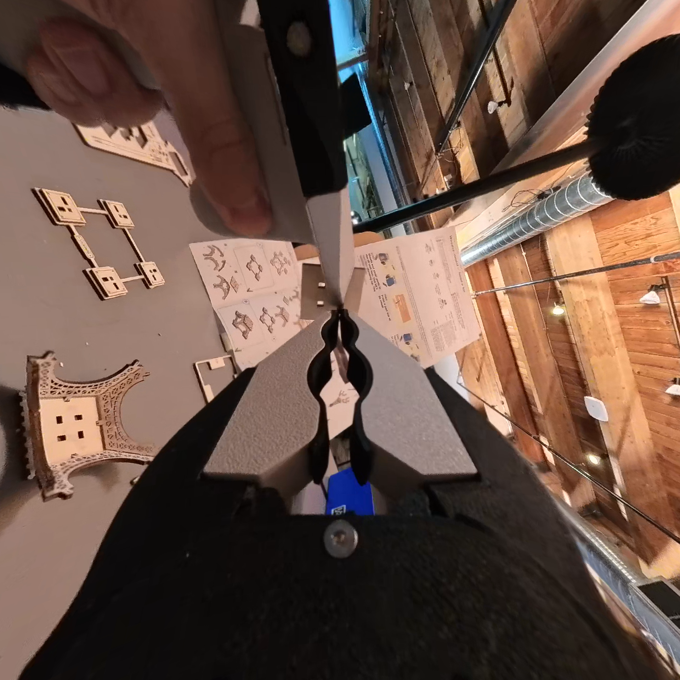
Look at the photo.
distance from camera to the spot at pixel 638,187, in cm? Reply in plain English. Looking through the camera, the spot at pixel 638,187 is about 91.2 cm away.
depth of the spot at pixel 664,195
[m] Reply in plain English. The distance from the camera to the spot at pixel 664,195 is 2.252 m.
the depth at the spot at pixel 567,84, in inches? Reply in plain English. The spot at pixel 567,84 has a depth from the camera of 106.9 in.
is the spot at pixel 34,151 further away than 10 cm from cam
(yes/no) yes
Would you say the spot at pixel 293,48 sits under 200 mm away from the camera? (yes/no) yes
